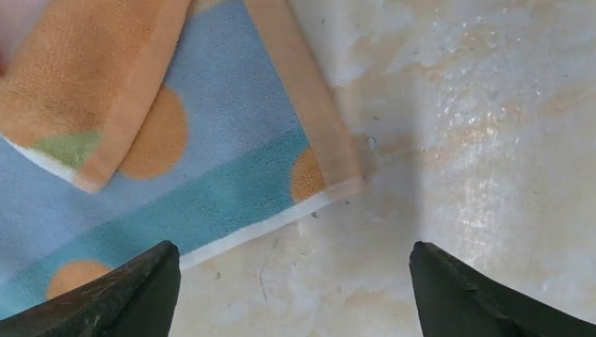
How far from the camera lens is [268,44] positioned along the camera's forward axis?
0.193m

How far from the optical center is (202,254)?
212 millimetres

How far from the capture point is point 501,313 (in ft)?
0.282

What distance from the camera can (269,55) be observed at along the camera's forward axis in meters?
0.194

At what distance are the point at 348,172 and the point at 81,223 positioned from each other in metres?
0.125

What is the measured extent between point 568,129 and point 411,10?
79mm

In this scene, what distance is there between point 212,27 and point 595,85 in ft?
0.510

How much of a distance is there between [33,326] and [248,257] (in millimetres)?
134

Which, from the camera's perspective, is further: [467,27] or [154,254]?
[467,27]

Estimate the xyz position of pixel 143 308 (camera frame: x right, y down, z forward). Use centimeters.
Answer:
(-3.8, 3.5, 11.4)

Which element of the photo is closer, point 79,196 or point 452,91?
point 452,91

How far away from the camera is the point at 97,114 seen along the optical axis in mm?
201

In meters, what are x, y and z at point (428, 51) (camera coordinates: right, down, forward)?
(0.052, -0.047, 0.185)

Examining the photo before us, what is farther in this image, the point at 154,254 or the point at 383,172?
the point at 383,172

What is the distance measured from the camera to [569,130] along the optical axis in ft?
0.595

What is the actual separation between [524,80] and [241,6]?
0.387ft

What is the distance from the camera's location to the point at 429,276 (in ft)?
0.417

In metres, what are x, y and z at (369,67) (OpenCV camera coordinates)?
(0.029, -0.041, 0.190)

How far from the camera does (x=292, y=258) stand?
0.208 m

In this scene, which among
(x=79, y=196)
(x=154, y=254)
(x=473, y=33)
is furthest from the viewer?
(x=79, y=196)

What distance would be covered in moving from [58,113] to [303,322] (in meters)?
0.139

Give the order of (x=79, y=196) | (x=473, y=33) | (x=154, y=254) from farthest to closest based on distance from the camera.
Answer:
(x=79, y=196) → (x=473, y=33) → (x=154, y=254)

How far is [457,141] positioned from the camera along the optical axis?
18.9 centimetres
